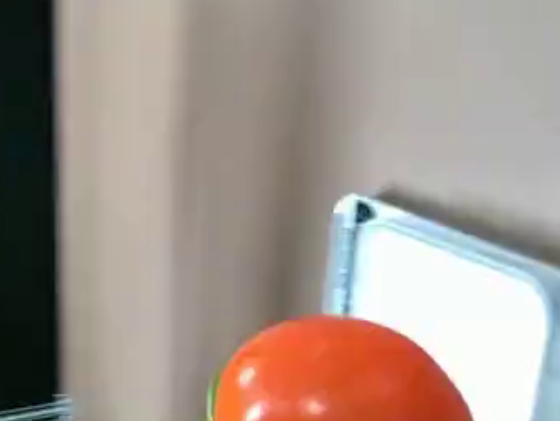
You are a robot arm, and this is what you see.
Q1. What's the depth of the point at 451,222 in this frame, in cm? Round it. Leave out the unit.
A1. 35

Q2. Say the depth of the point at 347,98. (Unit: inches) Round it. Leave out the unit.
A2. 18

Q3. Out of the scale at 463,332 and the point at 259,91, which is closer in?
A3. scale at 463,332

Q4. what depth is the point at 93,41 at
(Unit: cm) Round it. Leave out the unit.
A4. 106

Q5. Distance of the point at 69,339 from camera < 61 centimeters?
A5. no

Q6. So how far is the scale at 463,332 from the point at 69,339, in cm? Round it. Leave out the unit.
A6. 122

